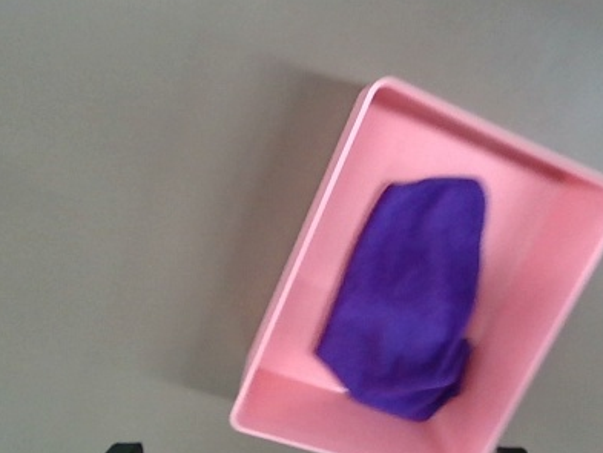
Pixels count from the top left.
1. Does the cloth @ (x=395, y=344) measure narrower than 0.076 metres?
no
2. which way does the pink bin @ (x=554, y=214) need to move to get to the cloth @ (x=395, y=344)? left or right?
left
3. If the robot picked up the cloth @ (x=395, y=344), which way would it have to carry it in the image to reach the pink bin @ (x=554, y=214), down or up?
up
